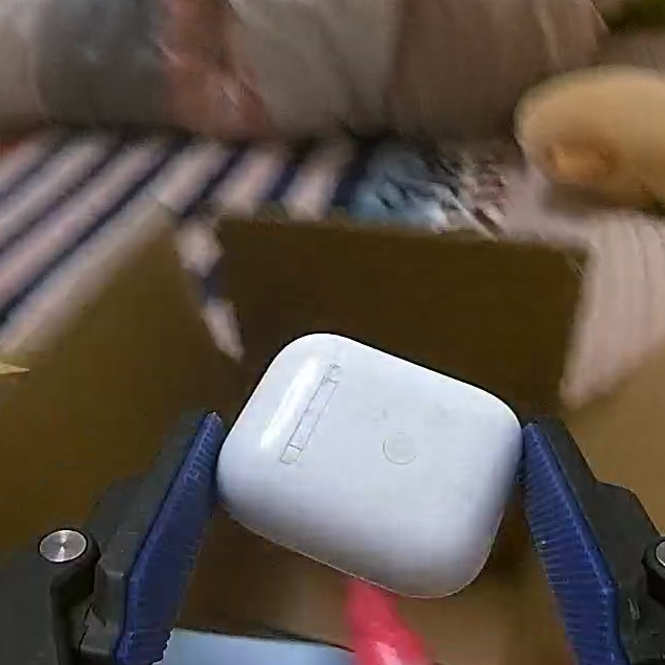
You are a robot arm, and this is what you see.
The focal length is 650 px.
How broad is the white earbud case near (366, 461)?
4.9 centimeters
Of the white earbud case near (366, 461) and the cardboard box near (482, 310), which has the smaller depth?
the white earbud case
